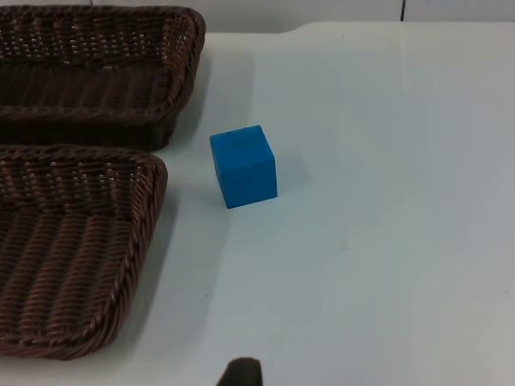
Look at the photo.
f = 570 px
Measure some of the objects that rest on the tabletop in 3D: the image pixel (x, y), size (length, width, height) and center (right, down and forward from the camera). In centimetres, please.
blue cube: [245, 167], [5.1, 4.7, 4.9], [-1.2, -2.1, 52.6] cm

